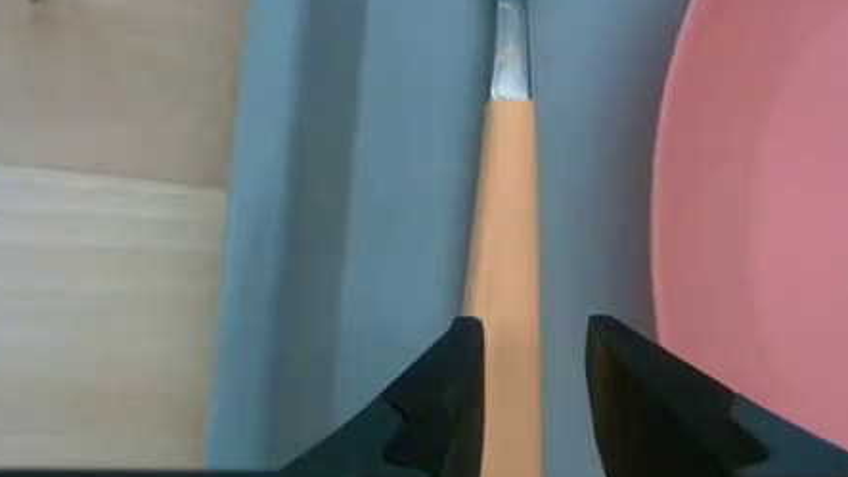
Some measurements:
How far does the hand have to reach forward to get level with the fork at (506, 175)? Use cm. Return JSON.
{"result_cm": 3.4}
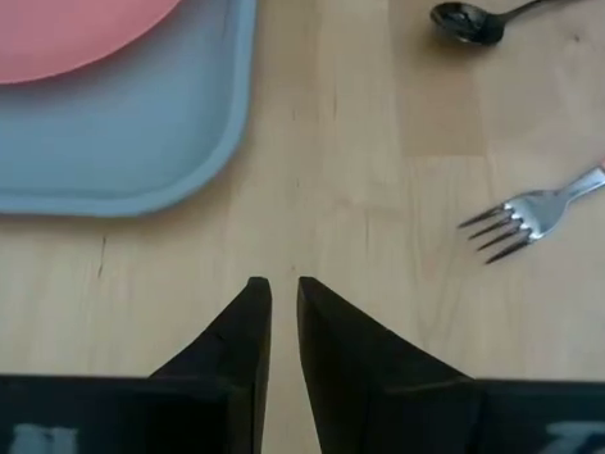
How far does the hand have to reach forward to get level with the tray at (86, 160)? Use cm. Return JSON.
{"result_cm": 15.0}
